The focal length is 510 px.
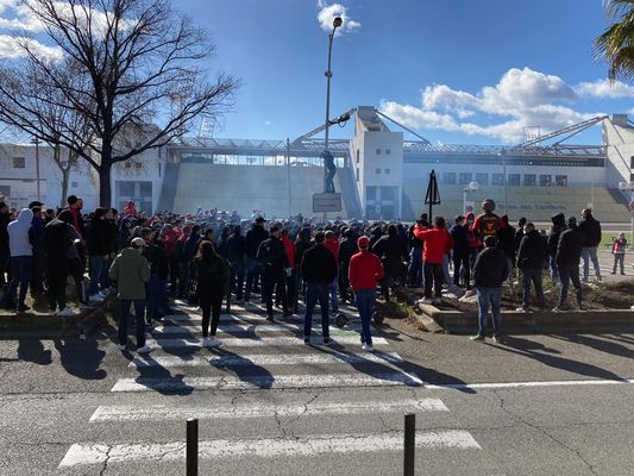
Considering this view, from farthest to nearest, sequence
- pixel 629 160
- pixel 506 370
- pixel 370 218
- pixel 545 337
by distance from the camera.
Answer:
pixel 629 160 > pixel 370 218 > pixel 545 337 > pixel 506 370

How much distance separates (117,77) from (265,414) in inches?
531

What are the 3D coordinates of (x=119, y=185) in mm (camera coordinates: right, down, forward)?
(-23254, -6233, 60294)

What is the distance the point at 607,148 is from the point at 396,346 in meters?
85.3

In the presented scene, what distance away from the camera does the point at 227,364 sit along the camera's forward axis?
7.13m

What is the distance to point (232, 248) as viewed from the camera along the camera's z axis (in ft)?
37.7

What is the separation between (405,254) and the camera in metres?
12.2

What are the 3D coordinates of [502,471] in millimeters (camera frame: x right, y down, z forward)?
(1509, 1901, 4143)

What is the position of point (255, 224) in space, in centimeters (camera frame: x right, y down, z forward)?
(-138, -30, 1137)

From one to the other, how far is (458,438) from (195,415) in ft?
8.63

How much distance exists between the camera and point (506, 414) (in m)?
5.35

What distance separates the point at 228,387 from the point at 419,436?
2.47 m

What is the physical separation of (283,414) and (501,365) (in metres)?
3.42

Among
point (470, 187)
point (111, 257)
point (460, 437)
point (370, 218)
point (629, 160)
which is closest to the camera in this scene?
point (460, 437)

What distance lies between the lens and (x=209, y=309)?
835 centimetres

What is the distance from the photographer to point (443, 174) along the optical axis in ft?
247

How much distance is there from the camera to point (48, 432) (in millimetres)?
4824

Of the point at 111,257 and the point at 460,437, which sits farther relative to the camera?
the point at 111,257

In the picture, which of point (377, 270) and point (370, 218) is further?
point (370, 218)

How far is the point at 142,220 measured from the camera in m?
12.8

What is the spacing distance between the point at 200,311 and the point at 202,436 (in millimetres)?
6048

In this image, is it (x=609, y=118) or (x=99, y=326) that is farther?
(x=609, y=118)

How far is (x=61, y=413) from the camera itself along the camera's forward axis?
5293mm
